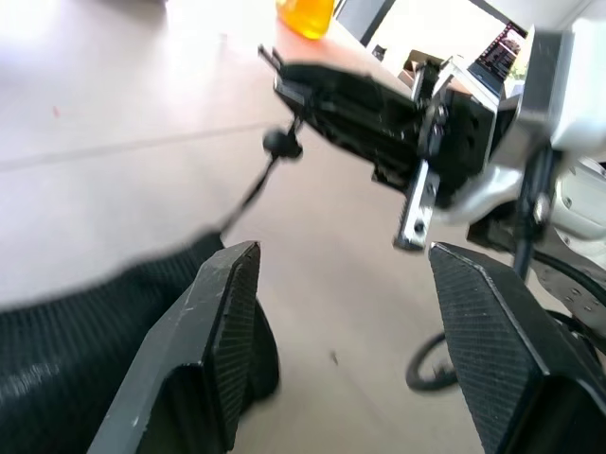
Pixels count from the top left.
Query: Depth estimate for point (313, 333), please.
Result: 26.3 cm
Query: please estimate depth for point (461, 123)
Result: 17.9 cm
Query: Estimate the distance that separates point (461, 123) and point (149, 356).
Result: 17.1 cm
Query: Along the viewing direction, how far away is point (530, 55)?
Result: 12.7 cm
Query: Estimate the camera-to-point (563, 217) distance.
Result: 18.9 cm
